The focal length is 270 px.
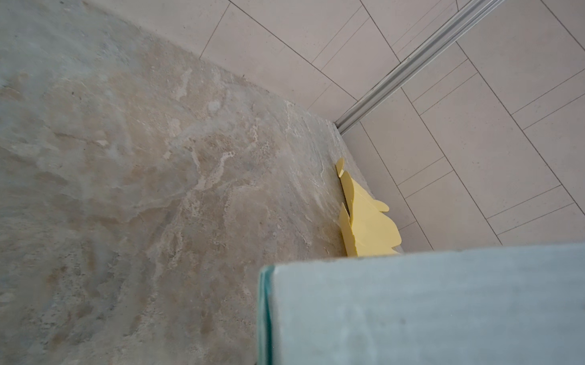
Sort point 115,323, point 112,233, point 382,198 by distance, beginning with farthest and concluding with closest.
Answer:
point 382,198 → point 112,233 → point 115,323

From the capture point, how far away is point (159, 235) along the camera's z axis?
201 millimetres

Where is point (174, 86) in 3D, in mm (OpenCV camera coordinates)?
(-139, -102, 320)

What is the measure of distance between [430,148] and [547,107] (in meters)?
0.208

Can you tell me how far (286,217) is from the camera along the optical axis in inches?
13.72

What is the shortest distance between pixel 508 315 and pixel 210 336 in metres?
0.188

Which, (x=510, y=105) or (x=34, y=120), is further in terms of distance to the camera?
(x=510, y=105)

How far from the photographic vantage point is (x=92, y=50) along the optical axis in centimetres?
25.9

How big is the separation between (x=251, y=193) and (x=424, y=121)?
560 mm

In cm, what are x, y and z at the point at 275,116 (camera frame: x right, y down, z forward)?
(-3.2, -10.5, 49.2)

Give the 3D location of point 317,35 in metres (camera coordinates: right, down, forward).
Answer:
(0.042, -0.244, 0.527)

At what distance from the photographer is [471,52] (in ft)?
2.191

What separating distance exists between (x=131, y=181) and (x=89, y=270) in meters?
0.076

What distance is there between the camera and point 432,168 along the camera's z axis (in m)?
0.690

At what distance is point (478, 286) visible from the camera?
0.060 meters

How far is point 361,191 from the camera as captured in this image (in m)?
0.622

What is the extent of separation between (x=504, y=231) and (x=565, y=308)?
0.681m

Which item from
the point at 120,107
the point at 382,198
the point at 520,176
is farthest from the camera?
the point at 382,198

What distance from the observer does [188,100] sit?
0.327m

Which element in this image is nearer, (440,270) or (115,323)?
(440,270)

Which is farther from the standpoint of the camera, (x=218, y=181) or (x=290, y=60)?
(x=290, y=60)

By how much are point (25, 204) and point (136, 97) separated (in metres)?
0.145

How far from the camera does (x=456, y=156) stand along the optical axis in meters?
0.664
